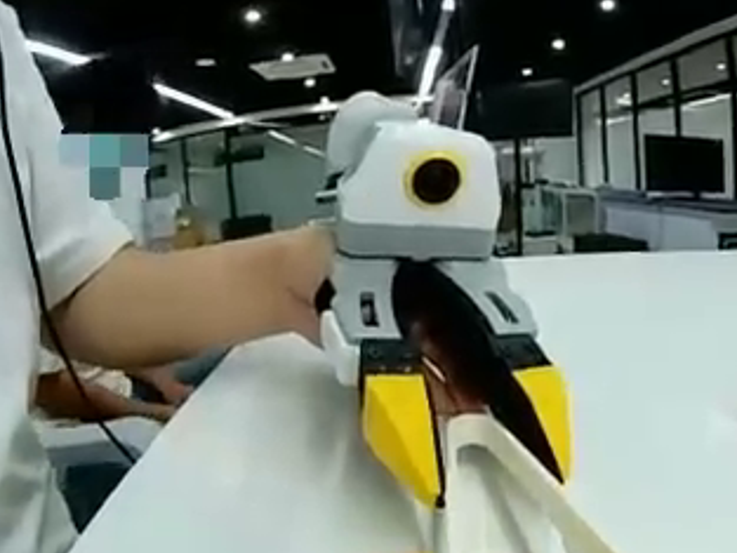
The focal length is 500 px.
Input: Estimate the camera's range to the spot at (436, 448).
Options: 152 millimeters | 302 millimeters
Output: 152 millimeters
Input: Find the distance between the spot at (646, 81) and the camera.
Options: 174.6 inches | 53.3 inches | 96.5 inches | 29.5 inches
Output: 174.6 inches
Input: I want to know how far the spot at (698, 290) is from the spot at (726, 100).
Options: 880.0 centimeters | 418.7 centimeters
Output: 418.7 centimeters
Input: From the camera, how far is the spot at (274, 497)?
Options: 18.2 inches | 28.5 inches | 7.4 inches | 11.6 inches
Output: 7.4 inches
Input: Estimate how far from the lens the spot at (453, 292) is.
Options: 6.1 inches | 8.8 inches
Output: 8.8 inches
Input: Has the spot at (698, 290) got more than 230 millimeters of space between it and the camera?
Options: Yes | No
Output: Yes
